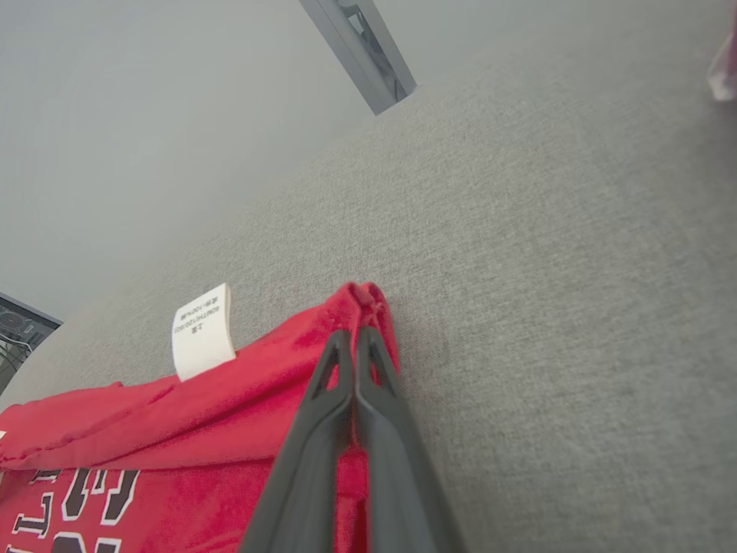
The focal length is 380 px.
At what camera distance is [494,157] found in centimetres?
16.4

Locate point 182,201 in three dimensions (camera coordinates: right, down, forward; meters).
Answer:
(-0.345, -0.139, 0.694)

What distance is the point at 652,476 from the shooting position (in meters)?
0.076

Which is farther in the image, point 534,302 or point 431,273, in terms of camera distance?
point 431,273

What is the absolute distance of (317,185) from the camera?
260mm

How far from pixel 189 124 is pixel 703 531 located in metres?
0.693

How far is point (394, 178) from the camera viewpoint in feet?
0.666

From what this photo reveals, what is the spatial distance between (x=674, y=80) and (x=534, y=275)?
0.082m

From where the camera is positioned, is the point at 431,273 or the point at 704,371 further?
the point at 431,273

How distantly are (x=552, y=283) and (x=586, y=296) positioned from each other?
0.011 meters

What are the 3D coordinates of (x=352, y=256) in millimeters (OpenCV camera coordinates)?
(-8, -9, 183)

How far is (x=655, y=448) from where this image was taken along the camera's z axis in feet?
0.257

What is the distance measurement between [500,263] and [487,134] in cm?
7.4

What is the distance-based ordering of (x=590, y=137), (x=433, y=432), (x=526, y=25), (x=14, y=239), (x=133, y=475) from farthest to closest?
(x=14, y=239) → (x=526, y=25) → (x=133, y=475) → (x=590, y=137) → (x=433, y=432)

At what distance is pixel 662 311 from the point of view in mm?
93

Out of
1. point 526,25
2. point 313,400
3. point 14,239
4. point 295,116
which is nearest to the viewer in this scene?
point 313,400

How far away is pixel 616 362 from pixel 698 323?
1.9 centimetres

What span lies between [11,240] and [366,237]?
981 mm

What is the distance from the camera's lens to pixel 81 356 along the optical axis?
0.346m

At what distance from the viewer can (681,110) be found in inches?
4.81

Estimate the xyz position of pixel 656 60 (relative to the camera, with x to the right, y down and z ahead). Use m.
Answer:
(0.102, -0.077, 0.141)

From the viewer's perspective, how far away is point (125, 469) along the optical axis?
0.563ft

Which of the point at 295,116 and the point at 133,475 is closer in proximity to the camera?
the point at 133,475
